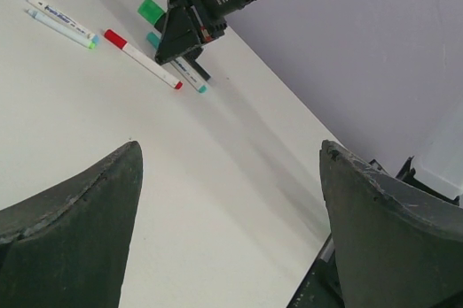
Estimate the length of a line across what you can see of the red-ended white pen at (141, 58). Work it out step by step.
True size ≈ 12.2 cm
Opposite edges: (105, 31), (180, 87)
Size in pixels = sqrt((180 - 105)^2 + (87 - 31)^2) = 94 px
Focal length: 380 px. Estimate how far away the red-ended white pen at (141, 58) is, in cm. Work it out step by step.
Depth = focal length * true size / size in pixels = 380 * 12.2 / 94 = 49.3 cm
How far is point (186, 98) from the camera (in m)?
0.523
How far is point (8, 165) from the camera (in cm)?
30.1
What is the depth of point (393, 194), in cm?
9.3
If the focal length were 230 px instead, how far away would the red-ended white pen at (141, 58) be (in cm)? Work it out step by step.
Depth = focal length * true size / size in pixels = 230 * 12.2 / 94 = 29.9 cm
